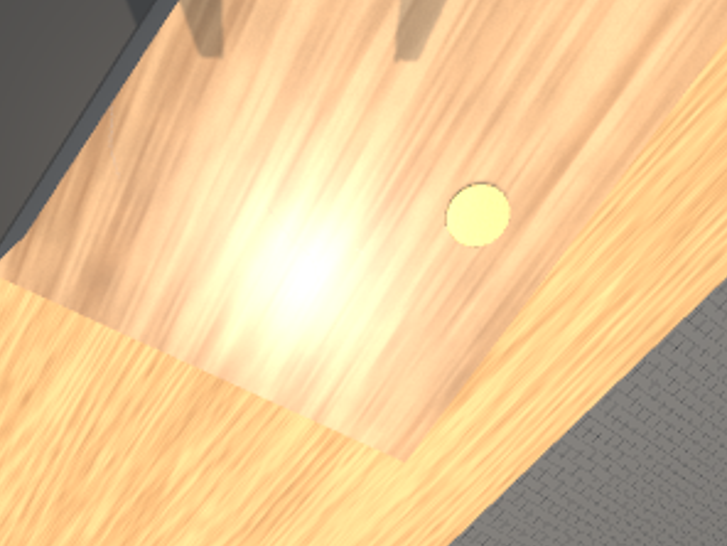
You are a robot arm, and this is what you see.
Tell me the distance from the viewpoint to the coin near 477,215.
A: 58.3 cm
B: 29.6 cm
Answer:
B
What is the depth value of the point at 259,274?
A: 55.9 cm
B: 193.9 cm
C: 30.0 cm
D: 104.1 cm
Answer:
C
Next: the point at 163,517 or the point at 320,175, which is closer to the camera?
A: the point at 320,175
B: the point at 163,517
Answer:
A
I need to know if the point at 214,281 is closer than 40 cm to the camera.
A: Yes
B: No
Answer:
A
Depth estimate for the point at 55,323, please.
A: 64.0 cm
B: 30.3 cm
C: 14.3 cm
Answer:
B
